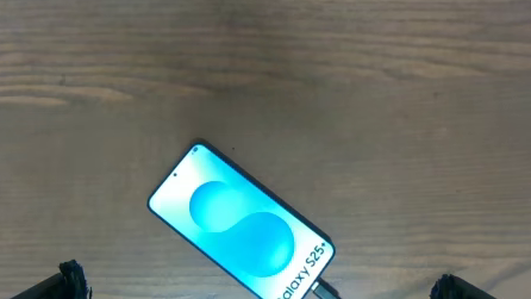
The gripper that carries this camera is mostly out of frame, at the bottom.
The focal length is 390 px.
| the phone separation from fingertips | 24 cm |
